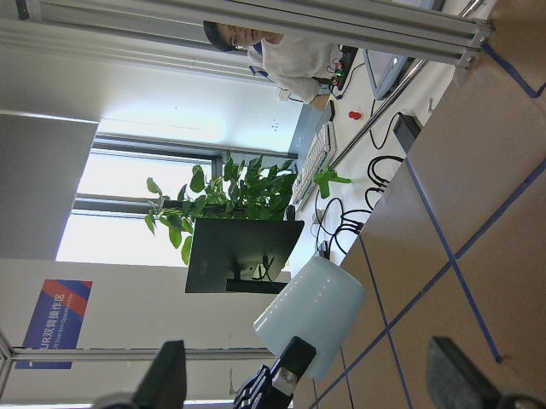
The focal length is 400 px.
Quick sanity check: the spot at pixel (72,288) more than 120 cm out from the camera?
Yes.

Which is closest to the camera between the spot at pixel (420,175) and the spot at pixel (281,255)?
The spot at pixel (420,175).

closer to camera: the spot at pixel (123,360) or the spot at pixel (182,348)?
The spot at pixel (182,348).

